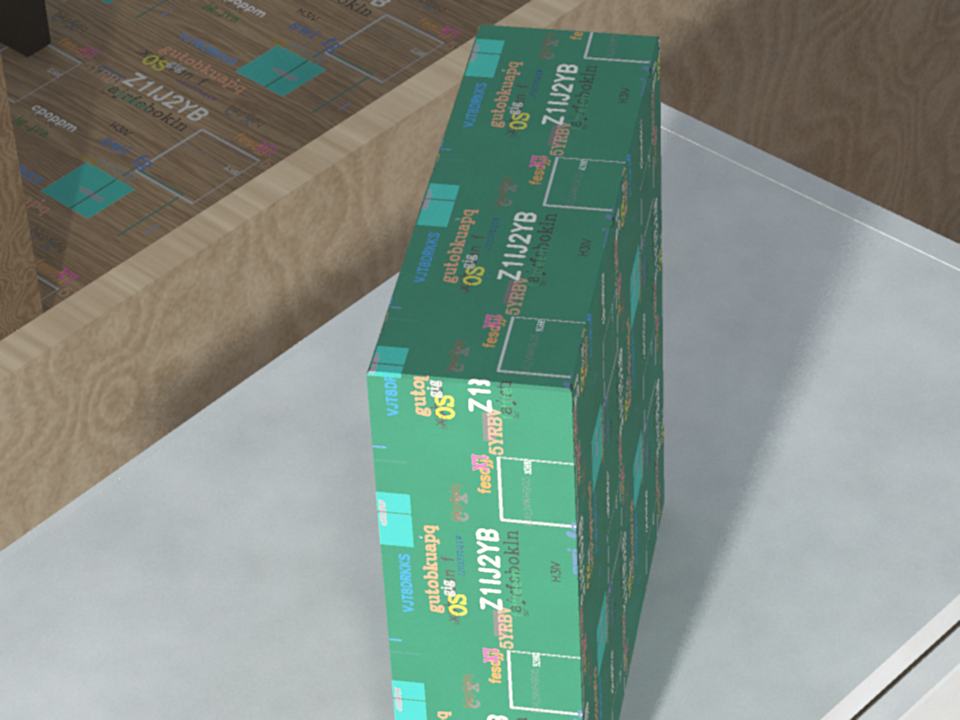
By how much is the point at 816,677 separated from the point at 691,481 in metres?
0.103

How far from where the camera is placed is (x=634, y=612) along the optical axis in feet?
3.528

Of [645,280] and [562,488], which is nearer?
[562,488]

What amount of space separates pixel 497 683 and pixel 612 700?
0.270 feet

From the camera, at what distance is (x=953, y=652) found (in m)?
1.096

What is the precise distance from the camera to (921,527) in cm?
112.2

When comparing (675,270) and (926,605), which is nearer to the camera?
(926,605)

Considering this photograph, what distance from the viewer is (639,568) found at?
3.540 feet

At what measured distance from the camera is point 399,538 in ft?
3.060

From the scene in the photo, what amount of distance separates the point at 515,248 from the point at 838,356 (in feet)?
0.942

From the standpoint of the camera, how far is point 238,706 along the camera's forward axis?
1.071m

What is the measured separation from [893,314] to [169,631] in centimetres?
29.8

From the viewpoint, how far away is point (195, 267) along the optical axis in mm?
1455

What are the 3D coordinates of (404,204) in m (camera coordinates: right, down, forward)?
(-0.035, -0.073, 1.552)

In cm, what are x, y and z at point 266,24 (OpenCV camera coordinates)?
(-22.4, -35.2, 346.9)

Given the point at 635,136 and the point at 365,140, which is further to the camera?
the point at 365,140

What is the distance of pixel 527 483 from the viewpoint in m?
0.910
